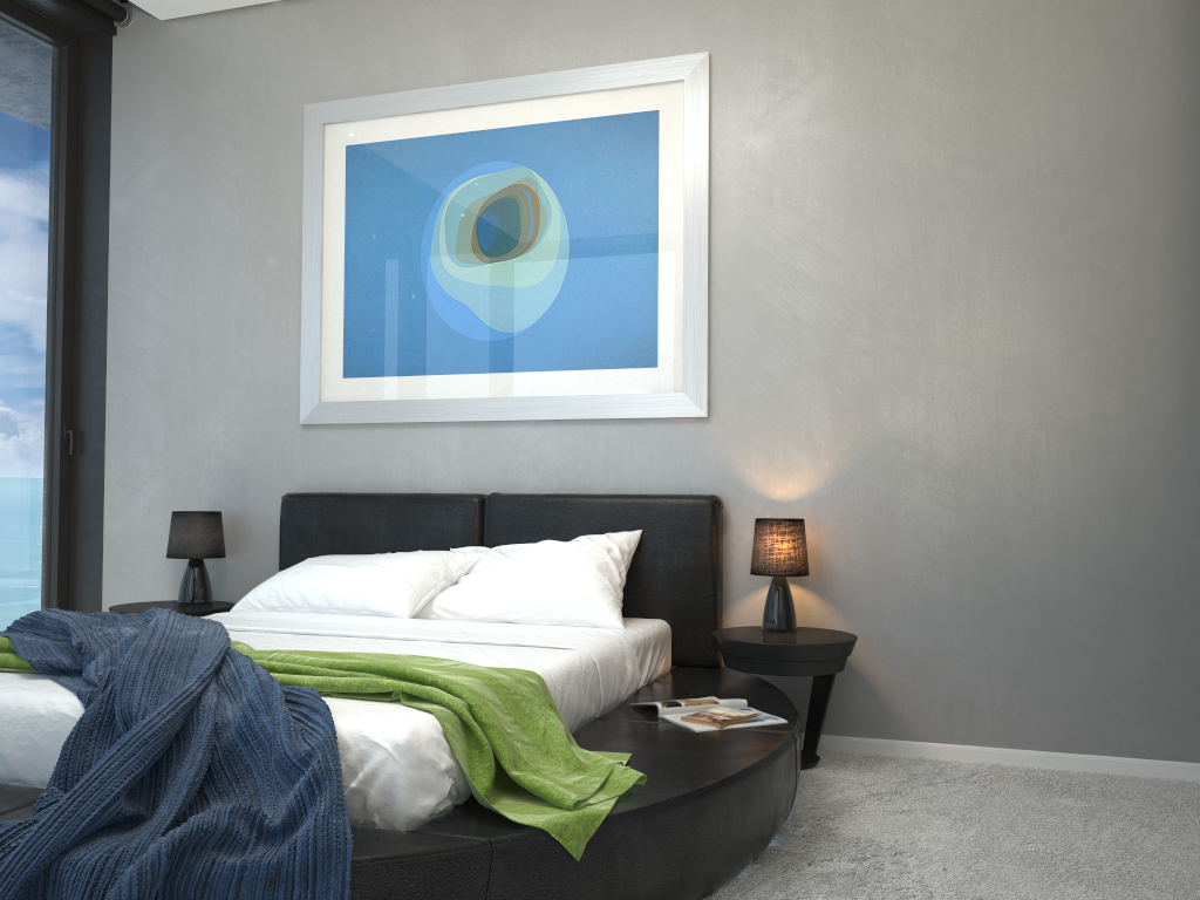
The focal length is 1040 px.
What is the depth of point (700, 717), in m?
3.010
